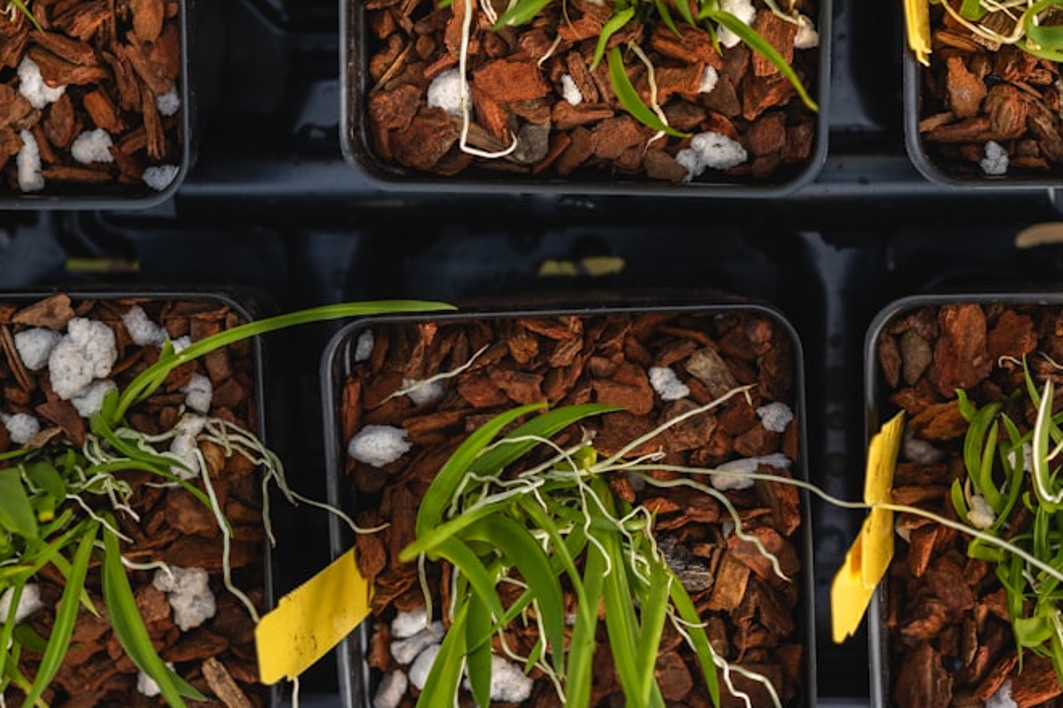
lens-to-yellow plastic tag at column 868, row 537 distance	241 mm
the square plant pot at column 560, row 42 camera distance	247 mm
